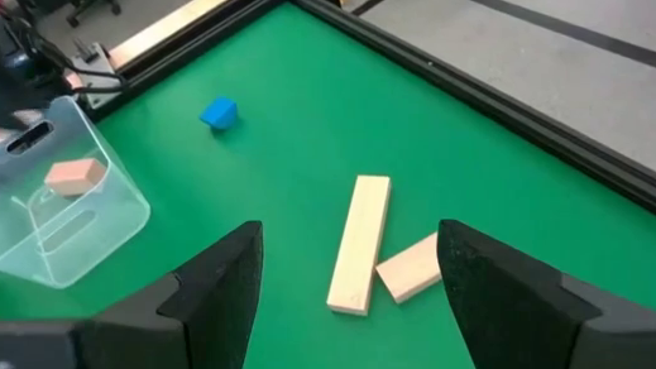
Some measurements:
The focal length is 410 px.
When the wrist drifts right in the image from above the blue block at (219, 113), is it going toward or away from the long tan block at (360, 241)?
Toward.
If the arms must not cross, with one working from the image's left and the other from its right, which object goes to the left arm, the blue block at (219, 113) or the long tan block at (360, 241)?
The blue block.
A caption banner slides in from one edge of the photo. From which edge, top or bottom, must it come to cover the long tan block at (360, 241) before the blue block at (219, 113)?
Bottom.
